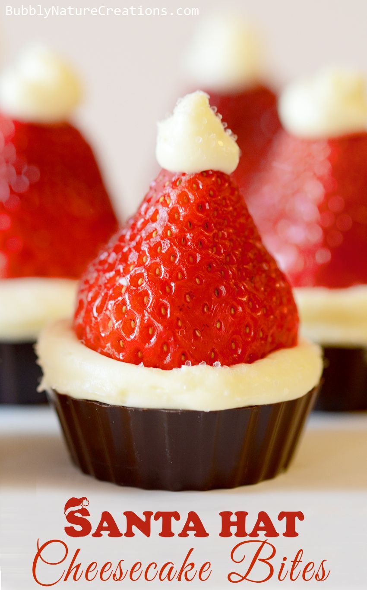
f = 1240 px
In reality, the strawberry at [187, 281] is 3 cm wide.
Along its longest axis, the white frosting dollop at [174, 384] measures 4 cm.
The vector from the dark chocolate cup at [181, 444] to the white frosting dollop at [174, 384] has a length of 1 cm.
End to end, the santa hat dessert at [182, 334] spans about 6 cm.
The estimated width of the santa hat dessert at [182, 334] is 4 cm.
